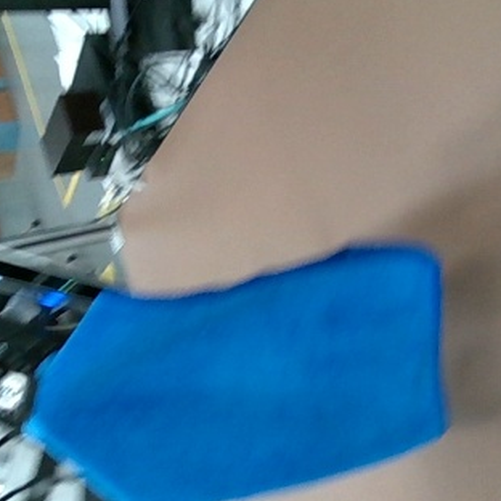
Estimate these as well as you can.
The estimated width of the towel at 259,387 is one hundred fourteen millimetres.
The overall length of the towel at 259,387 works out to two hundred thirty-six millimetres.
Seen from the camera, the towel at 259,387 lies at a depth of three hundred thirty-two millimetres.
